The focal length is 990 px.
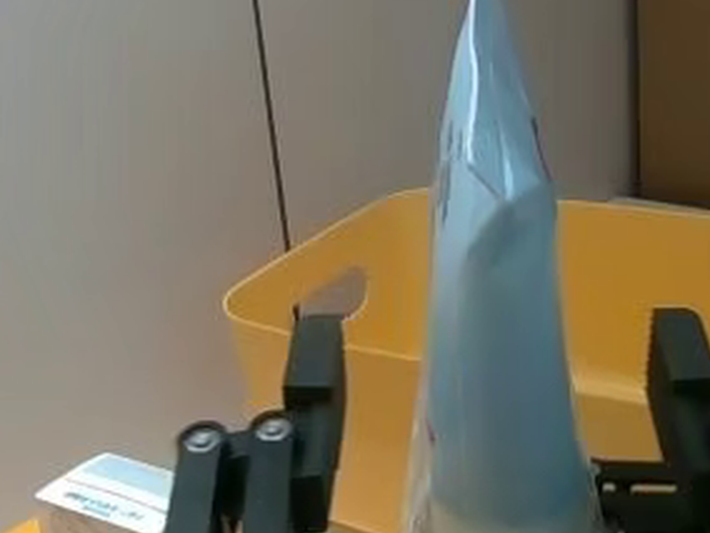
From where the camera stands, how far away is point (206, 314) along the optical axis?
0.566m

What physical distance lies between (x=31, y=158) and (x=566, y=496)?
363mm

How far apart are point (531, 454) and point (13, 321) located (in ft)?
1.206

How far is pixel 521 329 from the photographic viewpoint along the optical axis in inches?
6.17

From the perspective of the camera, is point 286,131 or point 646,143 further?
point 646,143

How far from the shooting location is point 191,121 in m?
0.530

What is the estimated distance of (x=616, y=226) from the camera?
0.569 meters

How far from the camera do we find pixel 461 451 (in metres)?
0.161

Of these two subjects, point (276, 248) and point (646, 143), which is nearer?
point (276, 248)

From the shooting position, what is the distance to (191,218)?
0.544m

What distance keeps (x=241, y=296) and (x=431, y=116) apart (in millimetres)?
235

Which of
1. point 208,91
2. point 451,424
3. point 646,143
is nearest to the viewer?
point 451,424

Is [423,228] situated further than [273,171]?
Yes

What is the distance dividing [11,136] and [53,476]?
0.170 m

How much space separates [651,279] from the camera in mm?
569

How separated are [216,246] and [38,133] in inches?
5.00

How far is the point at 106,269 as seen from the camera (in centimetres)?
50.9

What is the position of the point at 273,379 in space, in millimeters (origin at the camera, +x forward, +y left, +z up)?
(483, 37, -52)

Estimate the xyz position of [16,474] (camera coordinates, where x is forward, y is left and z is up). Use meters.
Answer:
(0.496, 0.158, -0.096)

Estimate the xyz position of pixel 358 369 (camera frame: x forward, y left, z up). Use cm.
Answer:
(44.4, -0.3, -4.4)

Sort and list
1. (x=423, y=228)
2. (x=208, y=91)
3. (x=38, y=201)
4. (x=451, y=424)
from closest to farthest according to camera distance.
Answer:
(x=451, y=424), (x=38, y=201), (x=208, y=91), (x=423, y=228)

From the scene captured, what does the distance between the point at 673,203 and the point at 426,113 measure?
1.100 feet

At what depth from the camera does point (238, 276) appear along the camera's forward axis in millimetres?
579
